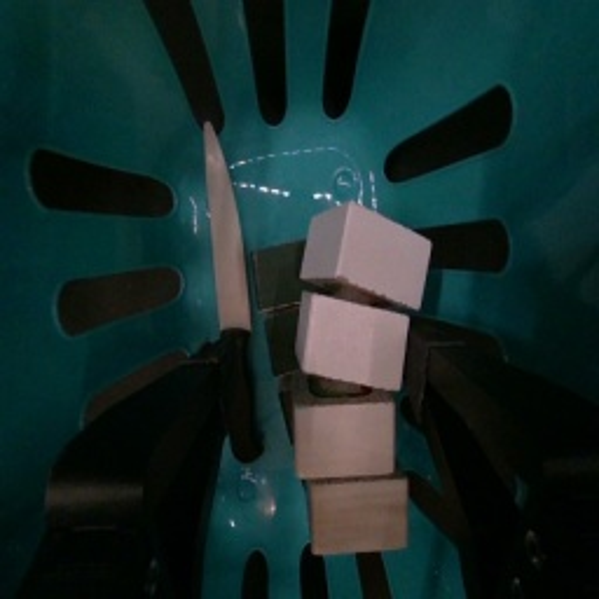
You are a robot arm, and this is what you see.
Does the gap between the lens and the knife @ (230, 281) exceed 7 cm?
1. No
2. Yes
2. Yes
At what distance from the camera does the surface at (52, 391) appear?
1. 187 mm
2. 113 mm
2. 113 mm
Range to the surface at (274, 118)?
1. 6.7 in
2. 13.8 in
1. 6.7 in
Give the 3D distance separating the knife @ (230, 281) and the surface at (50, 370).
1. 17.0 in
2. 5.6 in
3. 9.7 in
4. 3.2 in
4. 3.2 in
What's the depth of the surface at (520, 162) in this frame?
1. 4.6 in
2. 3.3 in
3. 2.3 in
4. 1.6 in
1. 4.6 in
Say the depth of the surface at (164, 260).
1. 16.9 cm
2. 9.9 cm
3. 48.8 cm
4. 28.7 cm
1. 16.9 cm
